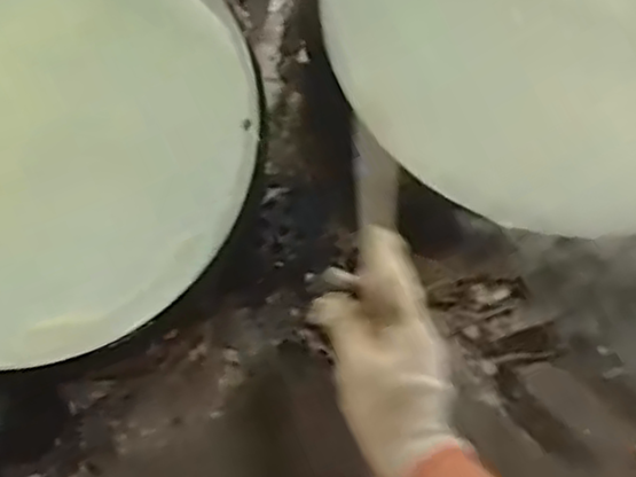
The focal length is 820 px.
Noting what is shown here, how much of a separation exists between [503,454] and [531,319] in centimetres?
22.4

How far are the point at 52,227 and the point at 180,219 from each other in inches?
3.99

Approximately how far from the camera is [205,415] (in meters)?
1.361

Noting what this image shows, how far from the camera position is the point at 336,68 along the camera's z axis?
677mm

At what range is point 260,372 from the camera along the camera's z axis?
1.363 metres

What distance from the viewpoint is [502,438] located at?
1.419 metres

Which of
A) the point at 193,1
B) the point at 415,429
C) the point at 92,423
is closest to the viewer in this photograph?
the point at 415,429

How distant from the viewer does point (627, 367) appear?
3.799 feet

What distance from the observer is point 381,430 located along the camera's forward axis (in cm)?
59.0

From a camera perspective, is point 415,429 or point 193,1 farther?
point 193,1

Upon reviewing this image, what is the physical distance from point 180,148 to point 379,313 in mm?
203

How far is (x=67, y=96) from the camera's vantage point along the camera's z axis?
638 mm

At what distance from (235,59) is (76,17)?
13.4 centimetres

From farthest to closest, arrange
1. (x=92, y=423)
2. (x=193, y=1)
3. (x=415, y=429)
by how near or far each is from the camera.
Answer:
1. (x=92, y=423)
2. (x=193, y=1)
3. (x=415, y=429)

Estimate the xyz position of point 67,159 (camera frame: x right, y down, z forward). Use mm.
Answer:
(-201, -63, 635)

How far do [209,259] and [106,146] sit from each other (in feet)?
0.406

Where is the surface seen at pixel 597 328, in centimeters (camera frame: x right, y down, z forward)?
(36.5, 11.7, 116.4)

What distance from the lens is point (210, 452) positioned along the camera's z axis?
135.7 cm

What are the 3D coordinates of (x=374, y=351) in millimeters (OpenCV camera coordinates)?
(37, 78, 588)

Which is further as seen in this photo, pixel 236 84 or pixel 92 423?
pixel 92 423

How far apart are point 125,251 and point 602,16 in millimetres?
445

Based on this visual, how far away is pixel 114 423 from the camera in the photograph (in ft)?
4.341
